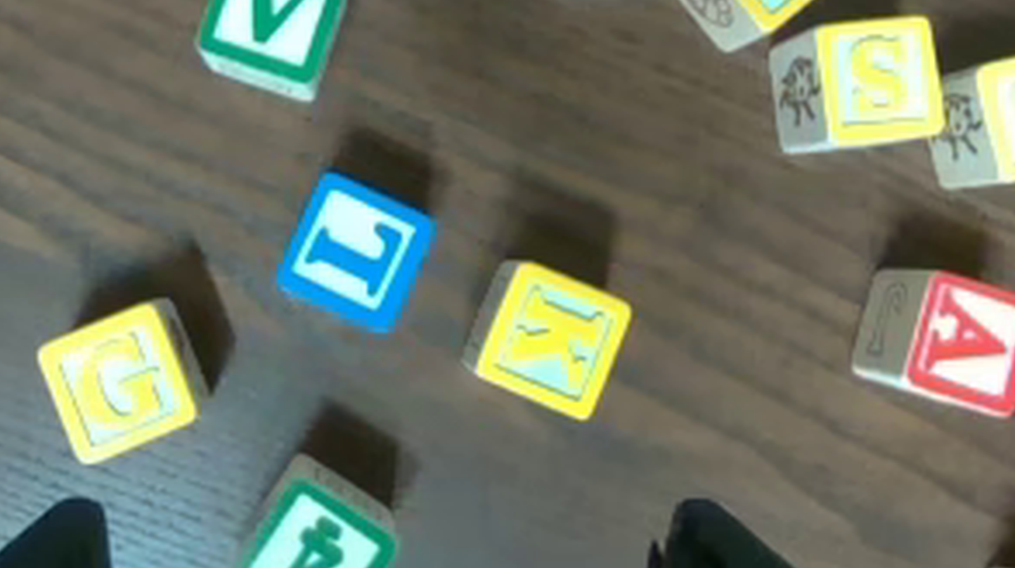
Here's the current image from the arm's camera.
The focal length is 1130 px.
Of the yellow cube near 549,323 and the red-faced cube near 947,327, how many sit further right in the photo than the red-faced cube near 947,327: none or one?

None

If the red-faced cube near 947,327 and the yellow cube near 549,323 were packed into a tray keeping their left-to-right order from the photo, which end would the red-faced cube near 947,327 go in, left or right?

Right

